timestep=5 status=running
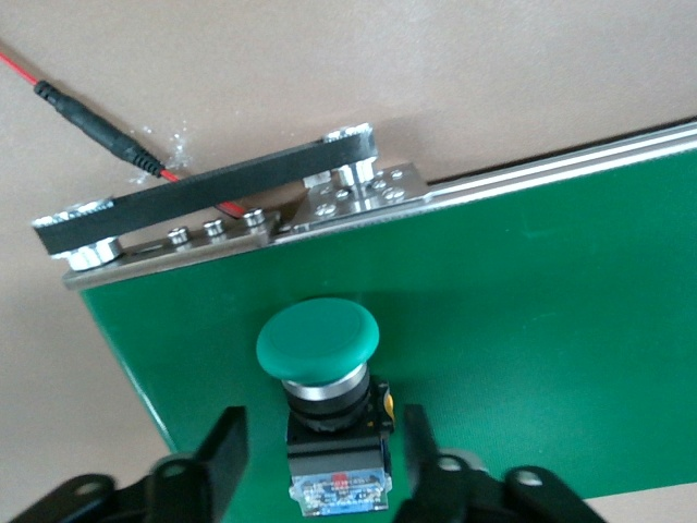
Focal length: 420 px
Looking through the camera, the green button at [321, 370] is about 12.8 centimeters away.
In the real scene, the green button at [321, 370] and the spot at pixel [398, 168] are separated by 10.3 centimeters, point to point.
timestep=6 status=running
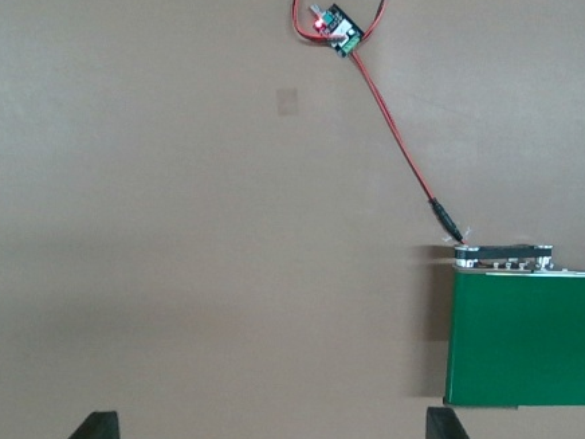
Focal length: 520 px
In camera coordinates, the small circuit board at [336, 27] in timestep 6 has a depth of 57.6 centimeters.
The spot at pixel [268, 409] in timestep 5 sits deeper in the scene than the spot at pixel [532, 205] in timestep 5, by 3.6 centimeters.
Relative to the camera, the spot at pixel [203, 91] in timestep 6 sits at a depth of 58.8 centimeters.
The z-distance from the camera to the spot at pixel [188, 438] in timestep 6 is 63.4 centimeters.
